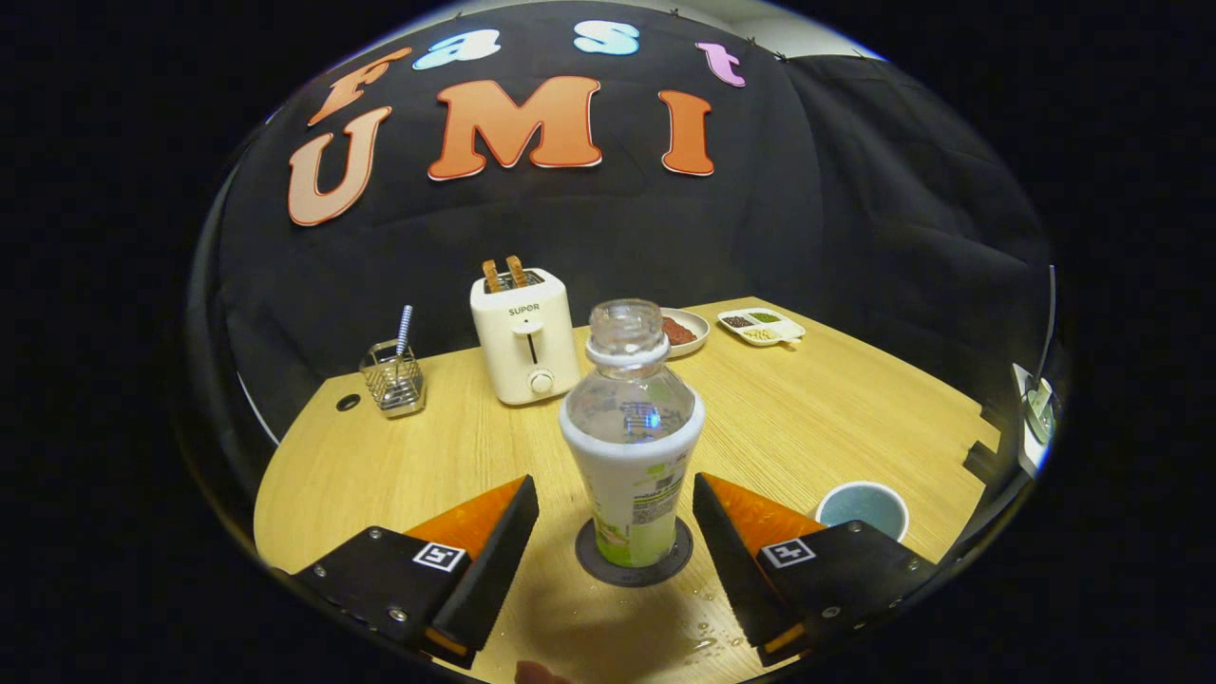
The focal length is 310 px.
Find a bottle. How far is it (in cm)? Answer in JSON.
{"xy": [632, 447], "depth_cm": 11.0}
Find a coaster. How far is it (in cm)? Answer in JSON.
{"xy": [636, 576], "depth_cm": 18.9}
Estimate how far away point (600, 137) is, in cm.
51.9
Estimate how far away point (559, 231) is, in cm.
59.4
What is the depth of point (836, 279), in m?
0.95
